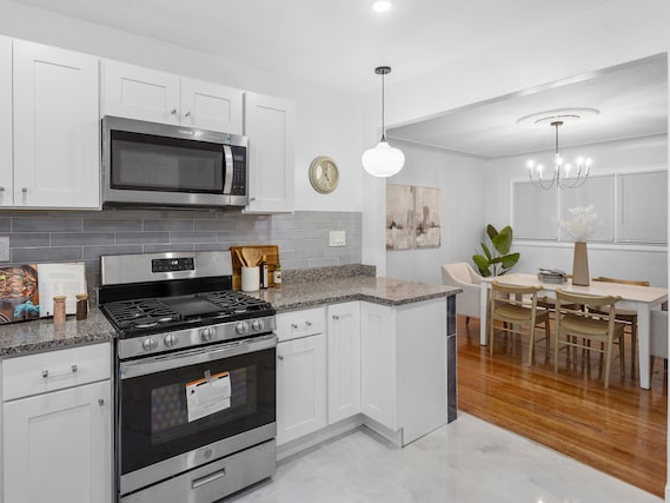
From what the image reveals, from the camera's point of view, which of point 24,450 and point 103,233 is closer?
point 24,450

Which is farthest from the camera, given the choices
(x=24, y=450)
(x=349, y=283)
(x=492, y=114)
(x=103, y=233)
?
(x=492, y=114)

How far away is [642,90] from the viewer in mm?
3670

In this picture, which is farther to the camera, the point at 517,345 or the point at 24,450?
the point at 517,345

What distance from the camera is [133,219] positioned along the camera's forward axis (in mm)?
2381

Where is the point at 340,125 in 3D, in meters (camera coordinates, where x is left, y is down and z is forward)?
(-0.05, -1.05, 3.45)

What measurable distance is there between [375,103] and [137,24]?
1852 millimetres

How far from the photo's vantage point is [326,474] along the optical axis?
225 centimetres

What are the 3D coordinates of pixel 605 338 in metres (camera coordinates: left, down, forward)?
(-2.33, 0.75, 3.65)

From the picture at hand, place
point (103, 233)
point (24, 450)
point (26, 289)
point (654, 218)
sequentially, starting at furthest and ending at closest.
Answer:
point (654, 218)
point (103, 233)
point (26, 289)
point (24, 450)

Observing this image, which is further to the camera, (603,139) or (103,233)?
(603,139)

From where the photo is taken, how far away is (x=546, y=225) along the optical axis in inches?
256

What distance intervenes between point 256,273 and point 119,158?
1.09 m

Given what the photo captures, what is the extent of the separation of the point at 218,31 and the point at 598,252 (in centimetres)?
582

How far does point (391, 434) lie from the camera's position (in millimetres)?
2584

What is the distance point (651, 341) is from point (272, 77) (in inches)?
149

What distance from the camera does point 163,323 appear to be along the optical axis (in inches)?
70.0

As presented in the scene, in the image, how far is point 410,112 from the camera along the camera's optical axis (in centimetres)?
318

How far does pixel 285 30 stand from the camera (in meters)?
2.42

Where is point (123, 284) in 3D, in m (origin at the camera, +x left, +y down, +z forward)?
(1.17, 0.18, 2.25)

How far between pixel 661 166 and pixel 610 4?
167 inches

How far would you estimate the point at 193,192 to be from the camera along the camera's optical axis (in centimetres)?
225

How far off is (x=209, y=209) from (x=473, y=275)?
410cm
